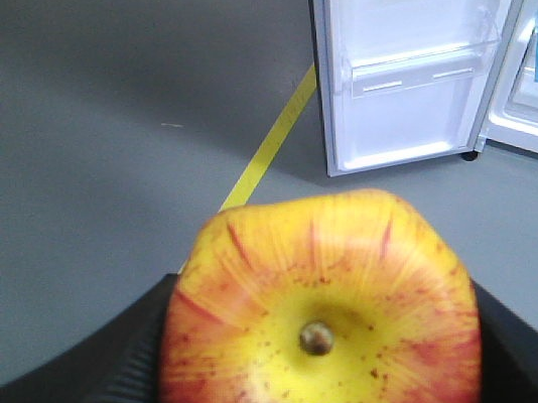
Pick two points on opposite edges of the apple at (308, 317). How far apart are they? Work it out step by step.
True span ≈ 6.0 cm
Opposite edges: (167, 317), (478, 317)
Span in the image = 478 - 167 = 311 px
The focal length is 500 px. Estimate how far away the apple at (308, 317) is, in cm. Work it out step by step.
Distance = focal length · true span / span in the image = 500 · 6.0 / 311 = 9.6 cm
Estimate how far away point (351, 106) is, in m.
1.045
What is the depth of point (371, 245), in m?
0.097
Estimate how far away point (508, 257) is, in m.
1.177
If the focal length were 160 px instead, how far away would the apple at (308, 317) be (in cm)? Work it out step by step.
Distance = focal length · true span / span in the image = 160 · 6.0 / 311 = 3.1 cm
